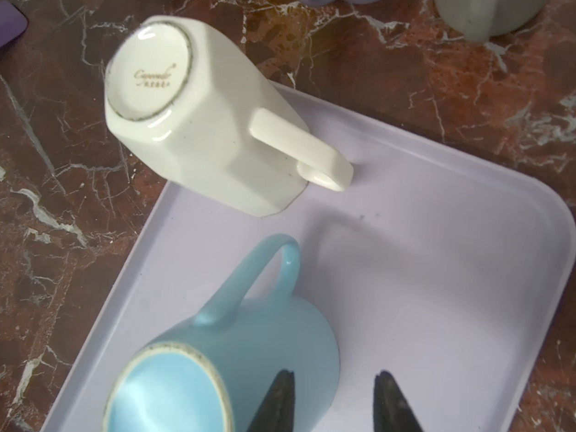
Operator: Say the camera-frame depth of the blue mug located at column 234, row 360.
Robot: 12.6 cm
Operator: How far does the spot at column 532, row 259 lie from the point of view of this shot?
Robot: 16.5 cm
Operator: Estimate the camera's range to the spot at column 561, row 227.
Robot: 15.5 cm
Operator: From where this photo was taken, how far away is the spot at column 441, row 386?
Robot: 17.4 cm
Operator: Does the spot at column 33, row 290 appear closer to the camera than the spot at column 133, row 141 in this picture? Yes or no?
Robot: No
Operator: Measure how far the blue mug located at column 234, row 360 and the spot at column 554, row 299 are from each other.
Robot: 16.3 cm
